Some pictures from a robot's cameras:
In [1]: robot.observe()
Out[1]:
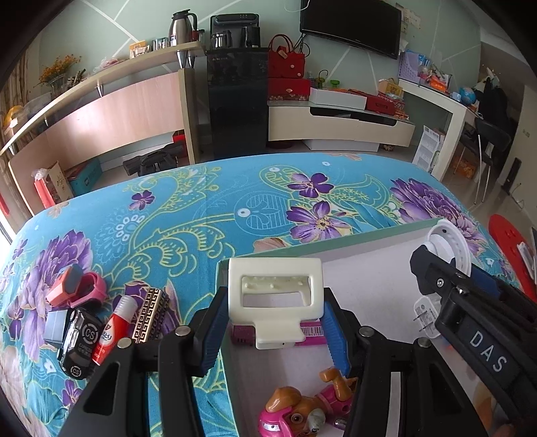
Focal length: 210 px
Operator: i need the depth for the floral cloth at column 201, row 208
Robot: roughly 244 mm
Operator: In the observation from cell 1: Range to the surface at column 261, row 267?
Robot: roughly 104 mm
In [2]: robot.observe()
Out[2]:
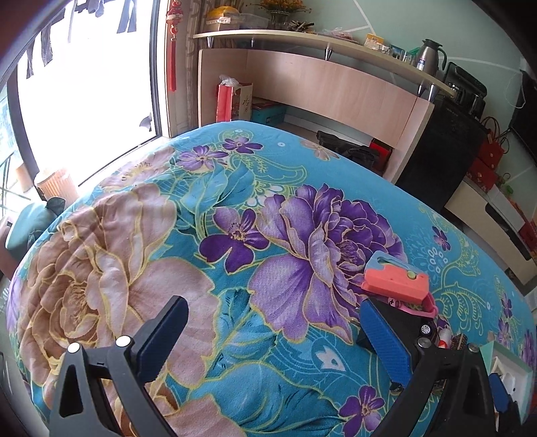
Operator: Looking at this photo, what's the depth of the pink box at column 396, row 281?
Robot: roughly 165 mm
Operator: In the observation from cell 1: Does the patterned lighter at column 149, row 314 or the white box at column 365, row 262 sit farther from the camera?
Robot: the white box
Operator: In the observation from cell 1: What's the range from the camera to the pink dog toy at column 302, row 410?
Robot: roughly 86 mm
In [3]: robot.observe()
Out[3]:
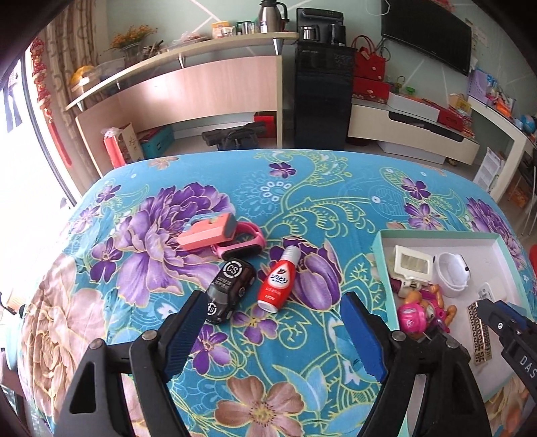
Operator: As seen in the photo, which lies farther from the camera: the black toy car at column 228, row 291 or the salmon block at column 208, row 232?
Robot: the salmon block
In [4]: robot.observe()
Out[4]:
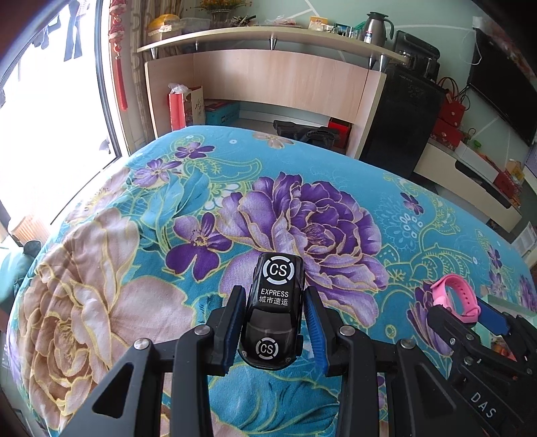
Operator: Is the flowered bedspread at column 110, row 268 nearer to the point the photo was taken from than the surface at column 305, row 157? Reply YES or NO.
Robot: YES
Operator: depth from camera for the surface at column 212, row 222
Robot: roughly 208 mm
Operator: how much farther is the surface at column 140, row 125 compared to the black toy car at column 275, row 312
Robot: roughly 912 mm
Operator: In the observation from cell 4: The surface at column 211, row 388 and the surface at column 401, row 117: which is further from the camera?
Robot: the surface at column 401, row 117
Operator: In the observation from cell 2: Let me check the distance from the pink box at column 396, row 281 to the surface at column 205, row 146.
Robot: roughly 326 mm
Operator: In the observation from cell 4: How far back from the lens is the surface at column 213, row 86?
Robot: roughly 1147 mm
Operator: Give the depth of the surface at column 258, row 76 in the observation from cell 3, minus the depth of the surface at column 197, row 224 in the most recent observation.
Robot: 786 mm
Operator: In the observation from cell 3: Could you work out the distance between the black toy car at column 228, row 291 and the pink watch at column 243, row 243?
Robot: roughly 58 mm
